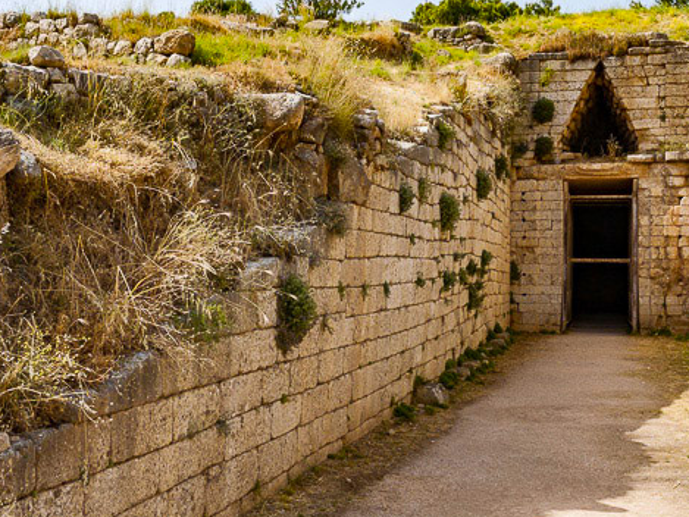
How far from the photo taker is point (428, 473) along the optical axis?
778 centimetres

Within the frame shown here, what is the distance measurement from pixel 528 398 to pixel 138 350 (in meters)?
7.14

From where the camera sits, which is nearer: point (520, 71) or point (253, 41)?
point (253, 41)

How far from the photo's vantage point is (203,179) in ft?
22.8

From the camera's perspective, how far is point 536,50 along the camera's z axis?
18187mm

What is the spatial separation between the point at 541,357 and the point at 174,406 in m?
10.3

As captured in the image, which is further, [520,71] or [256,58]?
[520,71]

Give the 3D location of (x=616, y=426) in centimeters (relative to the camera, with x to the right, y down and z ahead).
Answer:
(297, 184, 958)

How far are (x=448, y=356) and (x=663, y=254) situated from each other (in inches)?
273

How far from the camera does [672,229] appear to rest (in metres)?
17.0

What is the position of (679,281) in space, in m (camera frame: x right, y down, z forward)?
(6.56, 0.44, 17.04)

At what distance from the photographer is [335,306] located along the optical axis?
7948mm

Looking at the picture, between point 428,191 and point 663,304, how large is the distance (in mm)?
8359

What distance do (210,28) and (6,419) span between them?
915 centimetres

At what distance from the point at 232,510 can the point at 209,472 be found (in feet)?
1.57

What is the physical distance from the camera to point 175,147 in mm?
6754

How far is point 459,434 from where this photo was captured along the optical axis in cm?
927

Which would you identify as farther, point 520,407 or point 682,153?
point 682,153

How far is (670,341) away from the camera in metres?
16.2

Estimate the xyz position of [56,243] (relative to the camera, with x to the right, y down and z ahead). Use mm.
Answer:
(-1780, -97, 5324)

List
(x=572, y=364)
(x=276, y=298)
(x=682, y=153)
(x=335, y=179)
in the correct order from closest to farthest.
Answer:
(x=276, y=298), (x=335, y=179), (x=572, y=364), (x=682, y=153)

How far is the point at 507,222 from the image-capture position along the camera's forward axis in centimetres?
1733

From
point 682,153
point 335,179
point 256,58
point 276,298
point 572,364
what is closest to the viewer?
point 276,298
